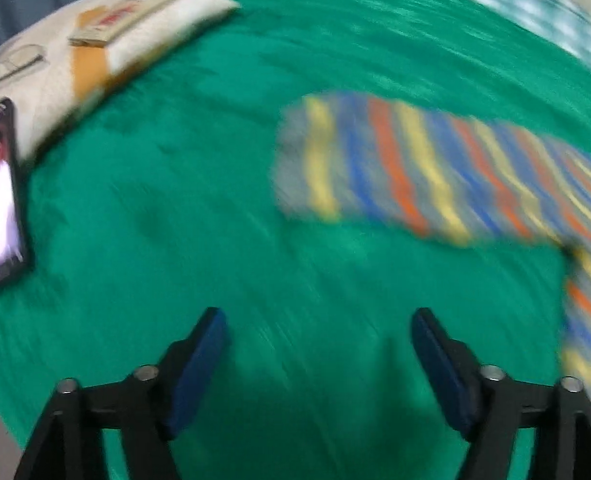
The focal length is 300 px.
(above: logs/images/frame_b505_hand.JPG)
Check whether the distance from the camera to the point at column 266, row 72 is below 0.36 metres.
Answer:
yes
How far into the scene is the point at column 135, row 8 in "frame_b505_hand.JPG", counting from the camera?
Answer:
~0.242 metres
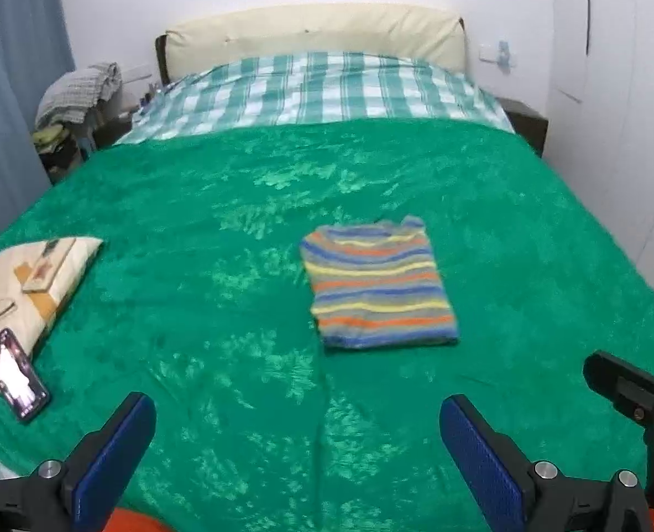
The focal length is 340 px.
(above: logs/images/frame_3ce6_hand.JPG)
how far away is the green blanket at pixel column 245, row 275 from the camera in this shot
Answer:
~0.562 metres
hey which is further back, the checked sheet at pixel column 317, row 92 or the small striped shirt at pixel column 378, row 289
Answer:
the checked sheet
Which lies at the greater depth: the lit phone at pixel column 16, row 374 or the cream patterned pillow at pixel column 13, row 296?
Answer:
the cream patterned pillow
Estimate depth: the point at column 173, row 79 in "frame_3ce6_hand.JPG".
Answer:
~1.748 metres
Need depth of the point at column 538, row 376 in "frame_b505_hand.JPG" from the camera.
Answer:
~0.136 metres
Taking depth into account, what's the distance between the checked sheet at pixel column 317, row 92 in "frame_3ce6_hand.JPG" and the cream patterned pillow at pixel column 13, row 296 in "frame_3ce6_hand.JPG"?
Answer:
~1.398 metres
